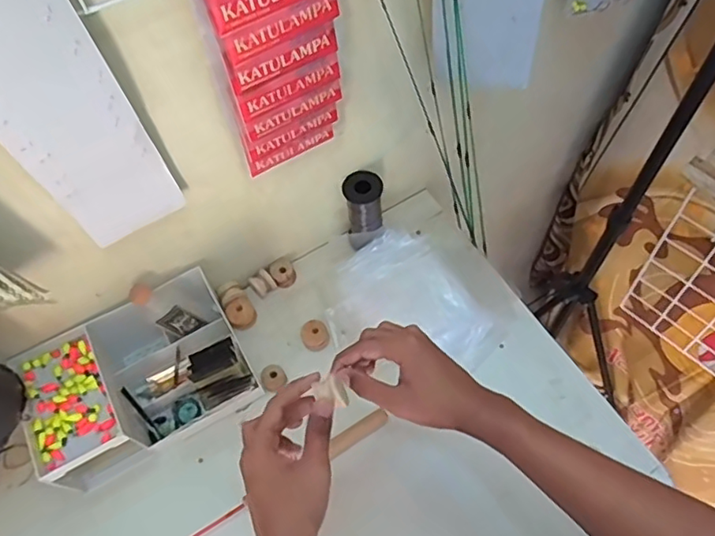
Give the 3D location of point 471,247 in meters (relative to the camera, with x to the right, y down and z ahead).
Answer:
(0.150, -0.026, 0.763)

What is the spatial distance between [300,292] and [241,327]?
0.290 feet

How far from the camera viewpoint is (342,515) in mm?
550

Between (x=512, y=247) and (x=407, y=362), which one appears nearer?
(x=407, y=362)

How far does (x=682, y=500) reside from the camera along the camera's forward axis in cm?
39.6

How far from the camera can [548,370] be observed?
688 millimetres

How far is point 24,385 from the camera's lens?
0.626 m

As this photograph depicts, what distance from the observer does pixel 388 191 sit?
762mm

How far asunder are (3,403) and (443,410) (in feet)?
1.421

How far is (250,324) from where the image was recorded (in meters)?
0.746

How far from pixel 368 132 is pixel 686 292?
548 millimetres

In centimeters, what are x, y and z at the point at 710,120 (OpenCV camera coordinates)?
(48.6, -20.3, 79.8)

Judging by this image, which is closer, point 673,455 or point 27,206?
point 27,206

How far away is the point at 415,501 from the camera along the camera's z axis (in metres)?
0.573

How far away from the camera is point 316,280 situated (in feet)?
2.504

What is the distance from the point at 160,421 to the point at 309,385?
272 millimetres

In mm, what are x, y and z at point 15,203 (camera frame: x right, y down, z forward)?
(-289, -54, 491)

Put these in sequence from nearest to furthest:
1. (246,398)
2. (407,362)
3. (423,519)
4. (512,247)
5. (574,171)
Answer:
(407,362)
(423,519)
(246,398)
(574,171)
(512,247)

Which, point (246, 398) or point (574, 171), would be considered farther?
point (574, 171)

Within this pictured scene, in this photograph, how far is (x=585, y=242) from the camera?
1076 mm

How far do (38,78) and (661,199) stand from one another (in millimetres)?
889

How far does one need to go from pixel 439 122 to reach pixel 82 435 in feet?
1.654

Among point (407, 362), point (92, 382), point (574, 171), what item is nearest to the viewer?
point (407, 362)
